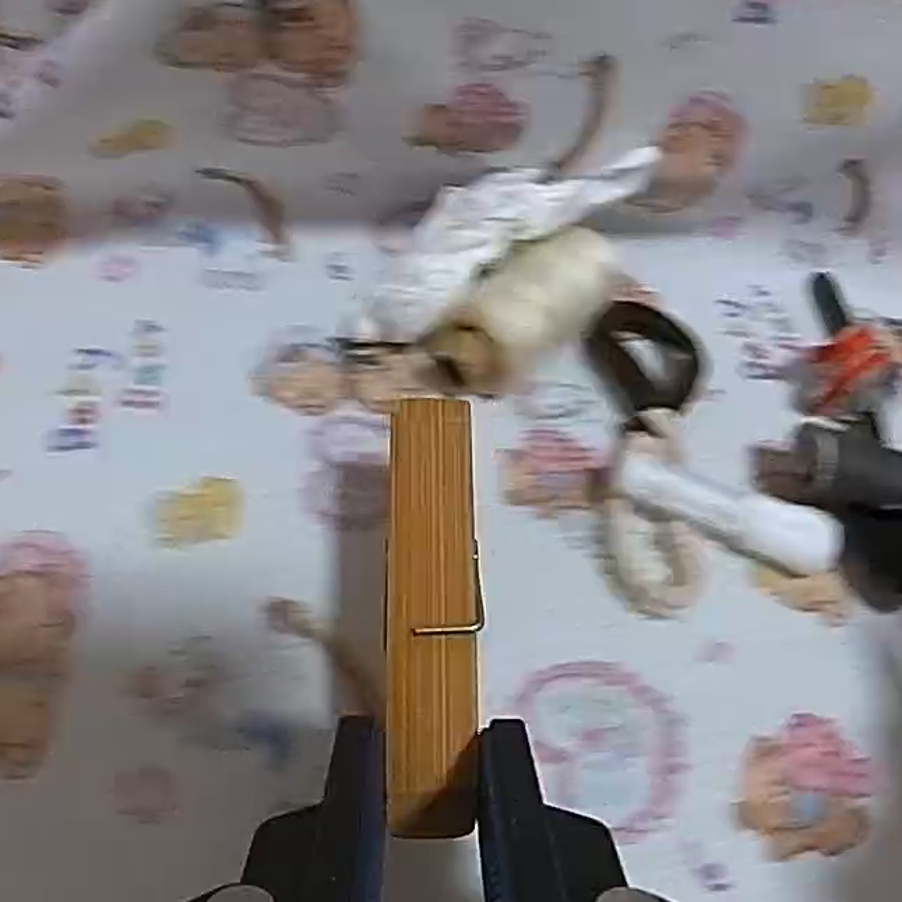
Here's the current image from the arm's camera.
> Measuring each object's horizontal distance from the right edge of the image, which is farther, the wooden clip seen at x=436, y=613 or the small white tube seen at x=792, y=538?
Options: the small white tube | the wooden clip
the wooden clip
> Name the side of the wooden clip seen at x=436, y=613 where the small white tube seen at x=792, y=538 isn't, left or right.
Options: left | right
left
